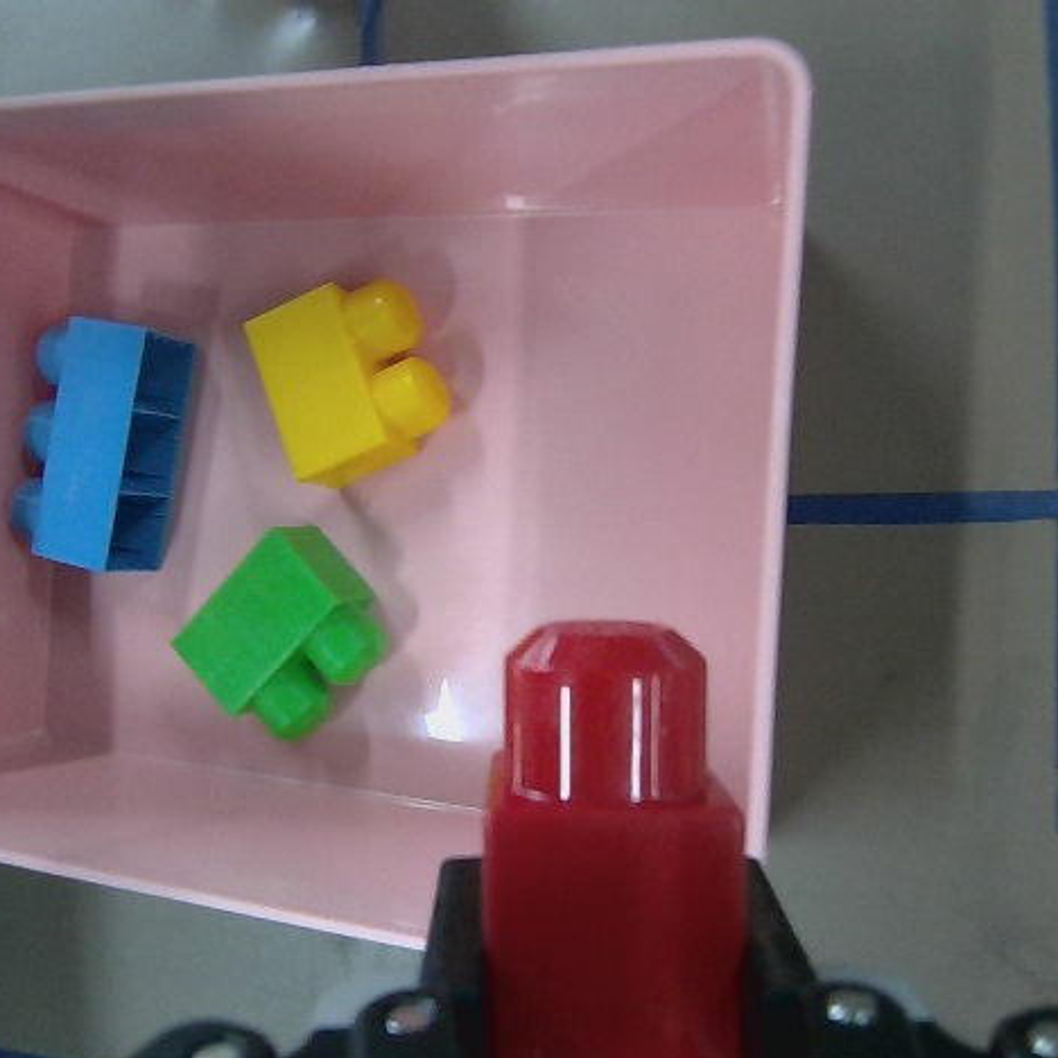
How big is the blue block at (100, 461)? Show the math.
Physical size ≈ 9.5 cm
Endpoints: (83, 566), (123, 323)
Apparent size = sqrt((123 - 83)^2 + (566 - 323)^2) = 246 px
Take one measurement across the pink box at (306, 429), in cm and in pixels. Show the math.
Physical size ≈ 24.2 cm
Endpoints: (282, 919), (325, 72)
Apparent size = sqrt((325 - 282)^2 + (919 - 72)^2) = 848 px
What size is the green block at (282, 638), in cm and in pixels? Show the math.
Physical size ≈ 6.9 cm
Endpoints: (220, 704), (349, 568)
Apparent size = sqrt((349 - 220)^2 + (704 - 568)^2) = 187 px
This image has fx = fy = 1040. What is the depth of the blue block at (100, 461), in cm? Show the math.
Depth = focal length * physical size / apparent size = 1040 * 9.5 / 246 = 40.2 cm
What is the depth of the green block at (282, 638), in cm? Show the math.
Depth = focal length * physical size / apparent size = 1040 * 6.9 / 187 = 38.4 cm
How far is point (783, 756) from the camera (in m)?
0.358
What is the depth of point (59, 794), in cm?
39.1
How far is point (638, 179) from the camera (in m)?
0.347
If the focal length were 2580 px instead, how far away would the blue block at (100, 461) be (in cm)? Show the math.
Depth = focal length * physical size / apparent size = 2580 * 9.5 / 246 = 99.6 cm
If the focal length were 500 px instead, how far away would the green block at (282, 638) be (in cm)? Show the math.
Depth = focal length * physical size / apparent size = 500 * 6.9 / 187 = 18.4 cm
